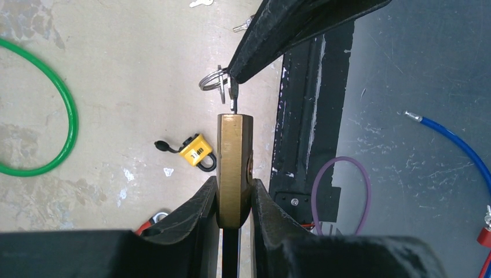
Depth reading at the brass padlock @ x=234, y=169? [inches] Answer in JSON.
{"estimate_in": 3.9}
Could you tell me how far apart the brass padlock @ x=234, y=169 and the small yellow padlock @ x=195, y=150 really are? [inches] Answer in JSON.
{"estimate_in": 12.6}
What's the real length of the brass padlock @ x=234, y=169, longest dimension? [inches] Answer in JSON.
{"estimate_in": 1.7}
